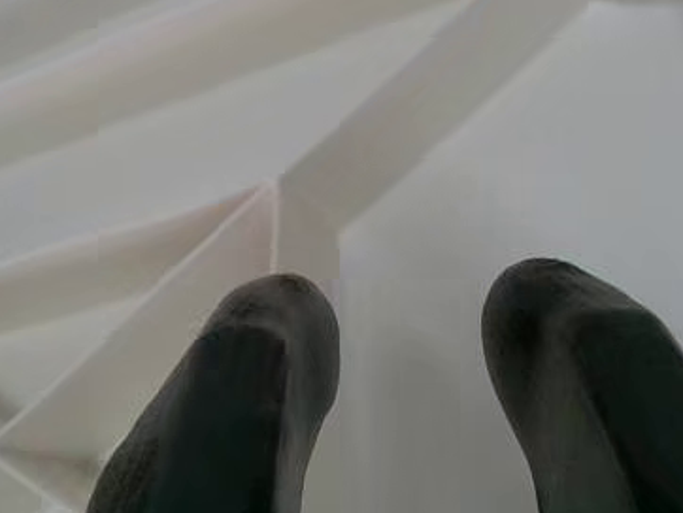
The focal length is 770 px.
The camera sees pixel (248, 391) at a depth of 6.7 cm.
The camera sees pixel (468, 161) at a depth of 15.3 cm.
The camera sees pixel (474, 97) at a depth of 15.6 cm.
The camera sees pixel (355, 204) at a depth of 15.5 cm.
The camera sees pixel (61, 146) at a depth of 19.9 cm.
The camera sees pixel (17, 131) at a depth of 19.7 cm.
